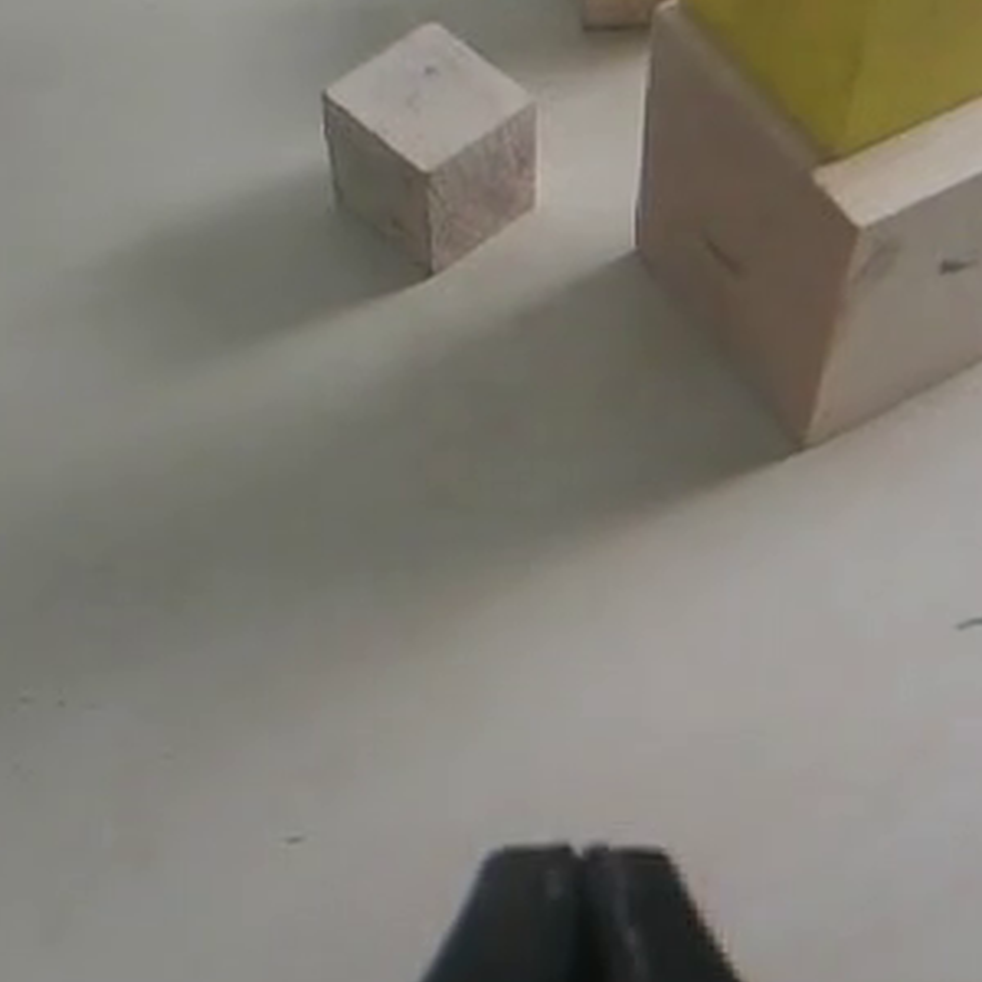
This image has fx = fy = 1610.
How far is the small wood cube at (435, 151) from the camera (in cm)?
40.8
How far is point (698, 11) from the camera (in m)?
0.365
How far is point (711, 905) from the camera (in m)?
0.338
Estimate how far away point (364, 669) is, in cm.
36.7
